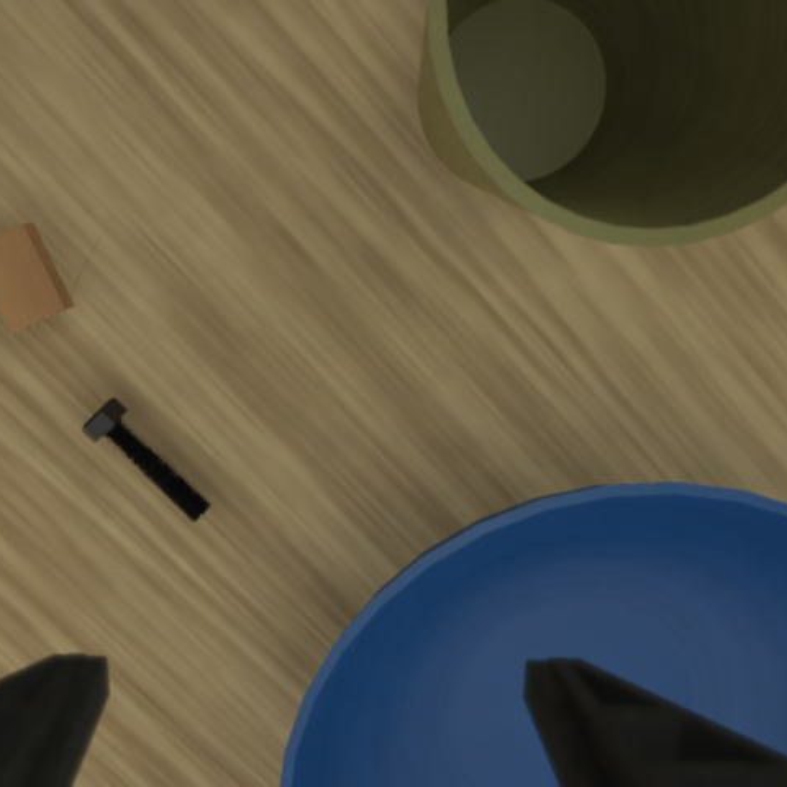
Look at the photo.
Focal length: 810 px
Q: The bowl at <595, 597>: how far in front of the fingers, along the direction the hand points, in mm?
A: About 150 mm along the axis.
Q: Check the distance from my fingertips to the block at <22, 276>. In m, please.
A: Approximately 0.171 m.
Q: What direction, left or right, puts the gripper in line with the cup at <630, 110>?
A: It's right for the cup at <630, 110>.
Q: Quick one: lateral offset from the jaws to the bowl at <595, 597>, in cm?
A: That's 8.7 cm to the right.
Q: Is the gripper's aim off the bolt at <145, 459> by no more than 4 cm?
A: No.
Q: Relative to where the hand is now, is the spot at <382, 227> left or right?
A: Looks like right.
